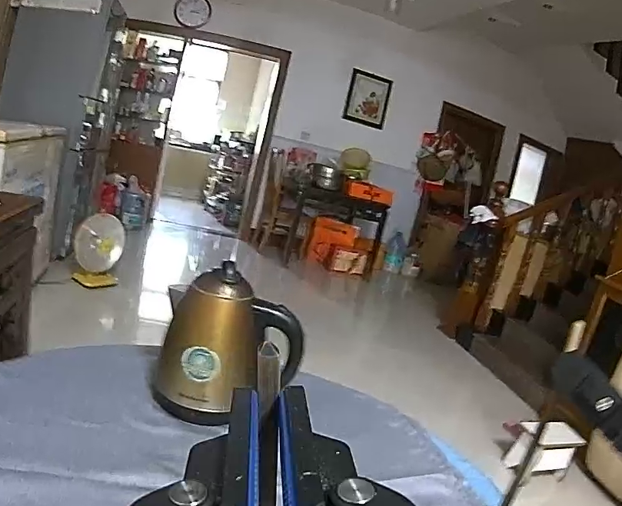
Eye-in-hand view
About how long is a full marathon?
A full marathon is about 42.2 kilometres, or 26.2 miles, long.
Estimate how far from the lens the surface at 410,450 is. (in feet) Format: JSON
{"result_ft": 2}
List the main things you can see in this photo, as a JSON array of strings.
["electric kettle", "table with a grey cloth", "gripper", "fan", "wall clock", "framed picture", "staircase", "refrigerator", "shelves", "pot", "orange boxes", "doorway"]
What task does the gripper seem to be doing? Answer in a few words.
Reaching towards a kettle
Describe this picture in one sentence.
A gripper points at a bronze electric kettle on a table covered with a grey cloth, in a home with a shiny floor, a staircase on the right and a bright doorway at the back.
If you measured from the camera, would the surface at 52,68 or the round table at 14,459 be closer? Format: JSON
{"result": "round table at 14,459"}
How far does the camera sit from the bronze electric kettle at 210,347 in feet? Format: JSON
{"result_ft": 2}
